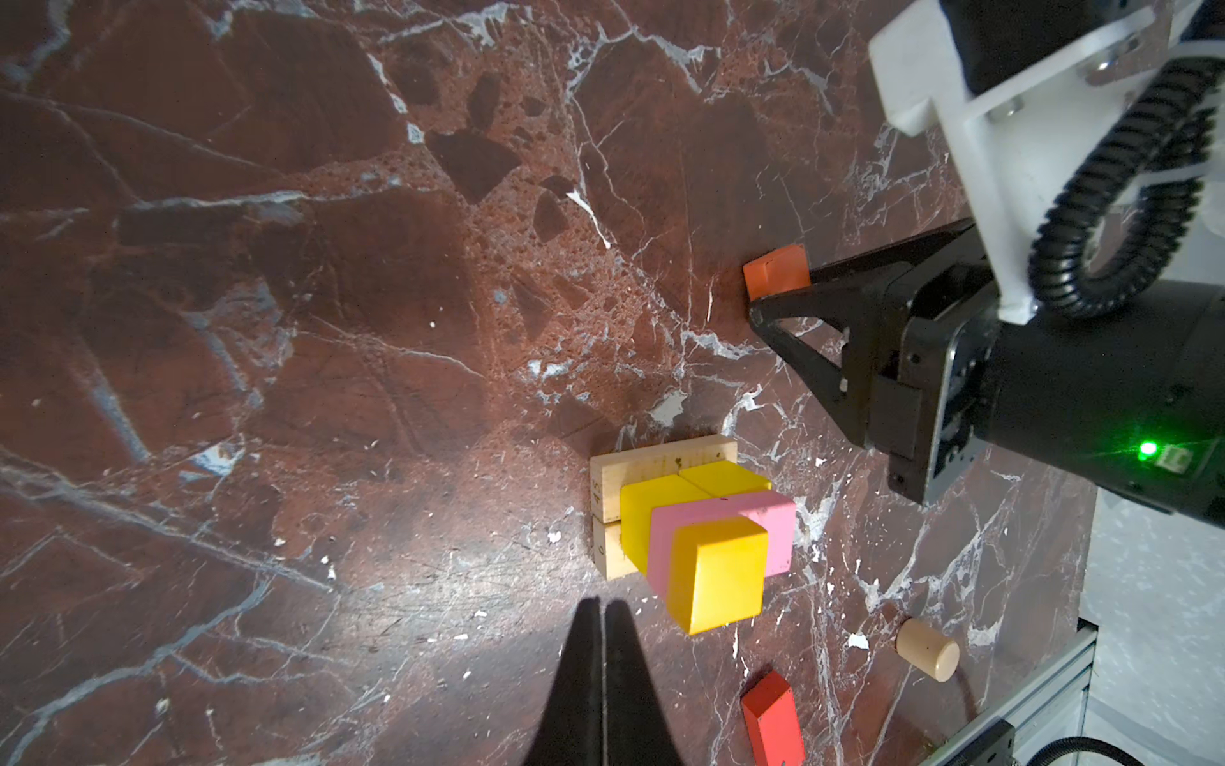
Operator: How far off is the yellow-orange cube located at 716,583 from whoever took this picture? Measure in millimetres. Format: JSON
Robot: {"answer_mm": 140}
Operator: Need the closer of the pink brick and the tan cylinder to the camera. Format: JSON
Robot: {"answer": "pink brick"}
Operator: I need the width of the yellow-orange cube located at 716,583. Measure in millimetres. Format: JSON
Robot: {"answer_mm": 33}
